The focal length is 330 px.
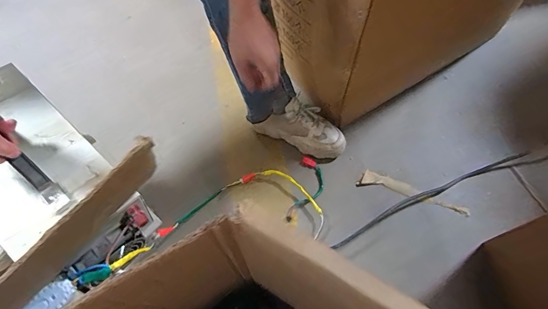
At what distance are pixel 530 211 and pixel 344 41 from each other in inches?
21.52

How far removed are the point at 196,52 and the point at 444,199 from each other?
2.549ft

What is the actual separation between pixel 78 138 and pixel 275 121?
1.330 feet

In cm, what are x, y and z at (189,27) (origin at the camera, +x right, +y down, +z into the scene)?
(-25.5, -38.3, 99.5)

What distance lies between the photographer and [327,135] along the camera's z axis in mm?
749

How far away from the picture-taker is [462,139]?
83.8 centimetres

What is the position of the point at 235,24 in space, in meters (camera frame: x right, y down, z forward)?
(-0.047, -0.159, 0.403)

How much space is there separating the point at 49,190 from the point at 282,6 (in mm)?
534

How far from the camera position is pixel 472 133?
2.790ft

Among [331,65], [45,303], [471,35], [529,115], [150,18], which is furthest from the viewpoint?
[150,18]

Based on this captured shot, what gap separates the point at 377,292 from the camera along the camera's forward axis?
0.578 feet

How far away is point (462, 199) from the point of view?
725 millimetres

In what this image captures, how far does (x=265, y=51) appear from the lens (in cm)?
42.0

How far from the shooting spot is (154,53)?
100.5 cm

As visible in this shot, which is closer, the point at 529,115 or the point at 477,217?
the point at 477,217

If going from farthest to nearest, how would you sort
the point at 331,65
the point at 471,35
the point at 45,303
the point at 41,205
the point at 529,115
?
the point at 529,115, the point at 331,65, the point at 471,35, the point at 41,205, the point at 45,303

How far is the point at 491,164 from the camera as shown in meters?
0.774

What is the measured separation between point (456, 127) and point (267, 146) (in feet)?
1.659

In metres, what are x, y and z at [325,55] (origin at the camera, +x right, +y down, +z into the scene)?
(0.106, -0.202, 0.671)

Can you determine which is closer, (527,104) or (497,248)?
(497,248)

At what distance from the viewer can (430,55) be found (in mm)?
655

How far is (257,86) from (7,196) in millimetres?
348

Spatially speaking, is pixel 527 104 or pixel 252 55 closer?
pixel 252 55
